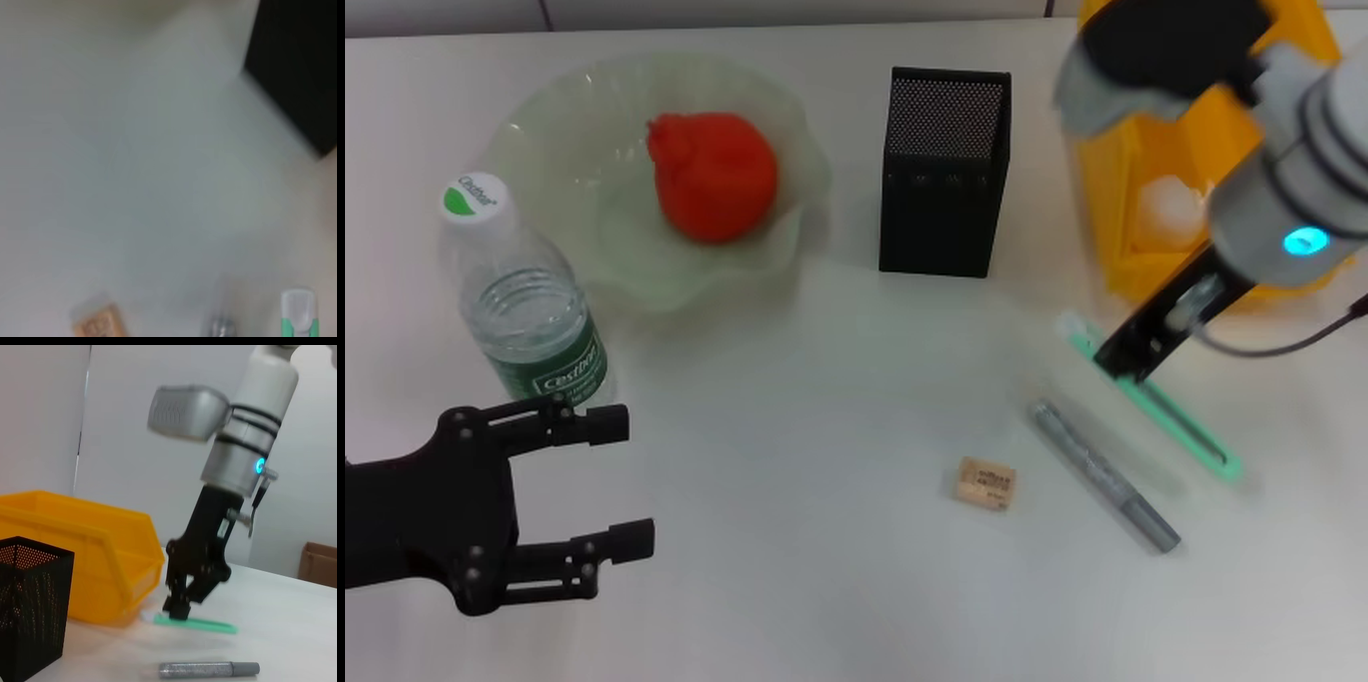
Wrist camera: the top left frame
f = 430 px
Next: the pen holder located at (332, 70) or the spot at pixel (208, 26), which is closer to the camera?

the pen holder located at (332, 70)

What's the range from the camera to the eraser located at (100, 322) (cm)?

~22.5 cm

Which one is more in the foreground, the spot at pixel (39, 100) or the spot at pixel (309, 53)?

the spot at pixel (309, 53)

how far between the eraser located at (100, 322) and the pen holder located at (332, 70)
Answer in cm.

~16.6 cm

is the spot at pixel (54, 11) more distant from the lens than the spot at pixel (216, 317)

yes

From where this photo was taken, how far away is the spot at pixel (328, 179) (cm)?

~24.4 cm

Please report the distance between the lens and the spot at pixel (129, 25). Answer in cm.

~27.3 cm

